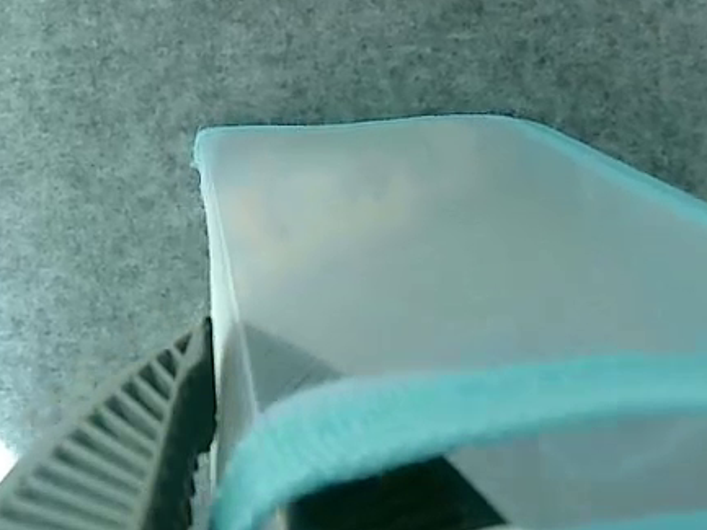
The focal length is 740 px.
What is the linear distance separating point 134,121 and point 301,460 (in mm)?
206

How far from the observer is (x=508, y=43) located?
0.897ft

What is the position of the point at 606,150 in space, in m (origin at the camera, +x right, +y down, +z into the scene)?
(0.091, -0.041, 0.273)

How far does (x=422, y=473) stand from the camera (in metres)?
0.10

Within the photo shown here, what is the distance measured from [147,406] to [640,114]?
0.23m

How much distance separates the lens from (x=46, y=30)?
10.64 inches

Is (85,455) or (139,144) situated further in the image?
(139,144)

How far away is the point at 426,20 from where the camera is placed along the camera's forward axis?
27.3cm

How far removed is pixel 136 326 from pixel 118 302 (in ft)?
0.04

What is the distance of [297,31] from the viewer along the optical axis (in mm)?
272

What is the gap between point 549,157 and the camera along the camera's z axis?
0.26 meters

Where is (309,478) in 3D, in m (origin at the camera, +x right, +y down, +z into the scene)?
(-0.006, 0.027, 0.094)

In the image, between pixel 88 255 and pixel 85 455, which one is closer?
pixel 85 455

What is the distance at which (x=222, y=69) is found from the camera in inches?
10.68

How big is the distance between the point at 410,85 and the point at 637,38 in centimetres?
8.3

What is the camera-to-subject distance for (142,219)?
0.885 ft

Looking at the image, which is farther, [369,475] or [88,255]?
[88,255]

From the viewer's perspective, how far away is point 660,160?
274 mm

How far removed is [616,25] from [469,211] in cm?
9.3

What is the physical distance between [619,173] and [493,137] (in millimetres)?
47

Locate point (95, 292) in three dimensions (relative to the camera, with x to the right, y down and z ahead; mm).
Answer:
(-96, 10, 269)
